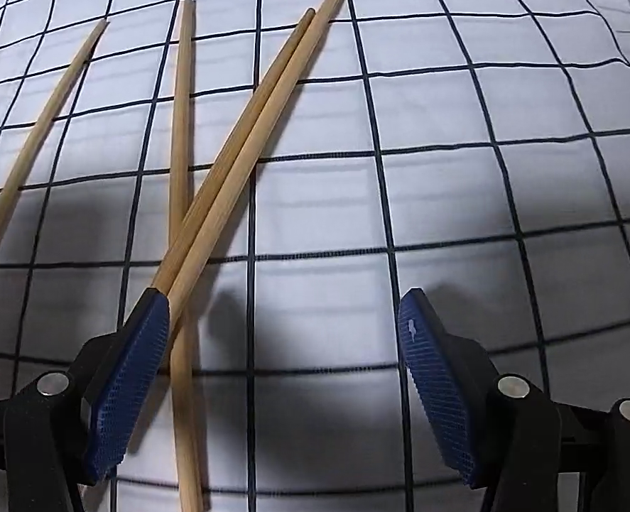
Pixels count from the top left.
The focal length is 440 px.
Q1. From the camera's point of view, how much farther is the point at (62, 258) than the point at (87, 480)?
A1. approx. 3.4 inches

Q2. Estimate the camera's range to the point at (346, 229).
A2. approx. 5.9 inches

Q3. Say how far the point at (174, 472) is from the point at (324, 416).
A3. approx. 2.0 inches

Q4. Tell me the distance from the viewpoint to the point at (174, 472).
A4. approx. 4.9 inches

Q5. The point at (329, 121) from the point at (346, 229), distance?
A5. approx. 1.9 inches

Q6. Give me the range from the camera to the point at (324, 416).
A6. approx. 5.1 inches

Q7. How far off is the point at (627, 317) from whoever took this picture?
A7. approx. 5.0 inches

Q8. I need the actual distance from the point at (87, 480) to the point at (62, 258), not the on-screen one.
A8. approx. 4.4 inches

